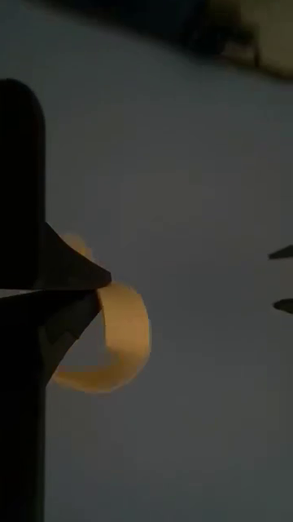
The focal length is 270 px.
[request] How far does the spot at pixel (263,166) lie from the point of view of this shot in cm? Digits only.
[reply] 36.0
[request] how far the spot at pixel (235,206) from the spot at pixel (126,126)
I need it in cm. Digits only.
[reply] 16.5
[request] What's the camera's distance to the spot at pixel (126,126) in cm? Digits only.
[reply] 27.6
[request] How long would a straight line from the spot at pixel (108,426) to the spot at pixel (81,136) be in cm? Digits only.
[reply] 28.8
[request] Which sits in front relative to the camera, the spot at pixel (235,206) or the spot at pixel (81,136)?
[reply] spot at pixel (81,136)
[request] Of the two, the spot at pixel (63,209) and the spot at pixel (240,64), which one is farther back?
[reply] spot at pixel (240,64)
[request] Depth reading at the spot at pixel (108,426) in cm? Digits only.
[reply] 26.6
